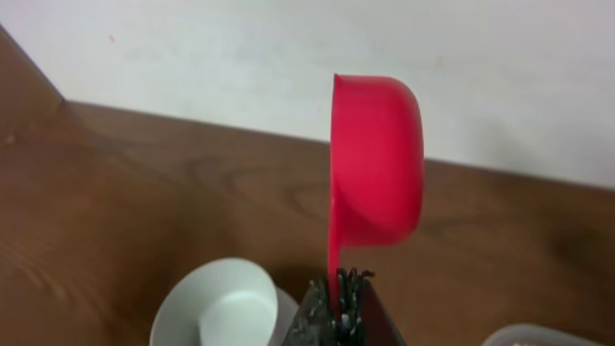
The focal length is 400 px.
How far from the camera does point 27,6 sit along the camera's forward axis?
748 millimetres

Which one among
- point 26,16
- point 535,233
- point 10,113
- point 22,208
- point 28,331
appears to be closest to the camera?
point 535,233

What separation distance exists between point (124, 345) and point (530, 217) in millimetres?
483

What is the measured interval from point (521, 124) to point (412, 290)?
0.220 metres

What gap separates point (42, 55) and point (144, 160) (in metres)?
0.390

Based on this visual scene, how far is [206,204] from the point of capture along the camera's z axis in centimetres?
58.7

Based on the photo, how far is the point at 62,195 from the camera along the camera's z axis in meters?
0.700

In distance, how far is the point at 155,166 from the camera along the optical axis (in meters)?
0.687

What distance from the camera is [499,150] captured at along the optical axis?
0.466 m

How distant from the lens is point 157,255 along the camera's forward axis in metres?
0.542

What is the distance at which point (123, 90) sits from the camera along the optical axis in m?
0.804

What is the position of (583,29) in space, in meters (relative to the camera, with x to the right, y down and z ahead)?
(0.244, -0.126, 0.332)

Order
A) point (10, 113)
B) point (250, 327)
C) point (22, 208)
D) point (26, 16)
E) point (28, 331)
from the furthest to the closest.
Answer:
point (10, 113) > point (26, 16) > point (22, 208) > point (28, 331) > point (250, 327)

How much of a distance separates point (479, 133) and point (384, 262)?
192 mm

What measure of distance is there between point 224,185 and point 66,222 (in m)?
0.269

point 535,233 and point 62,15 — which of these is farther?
point 62,15

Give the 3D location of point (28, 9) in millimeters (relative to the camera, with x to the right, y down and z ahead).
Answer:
(-514, -303, 753)

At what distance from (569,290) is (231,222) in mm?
402

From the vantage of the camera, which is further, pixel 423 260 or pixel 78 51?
pixel 78 51

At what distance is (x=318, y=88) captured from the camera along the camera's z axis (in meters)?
0.538

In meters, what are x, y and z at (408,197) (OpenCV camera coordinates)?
(0.026, 0.006, 0.100)

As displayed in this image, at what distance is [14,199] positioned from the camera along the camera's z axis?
73.1 centimetres
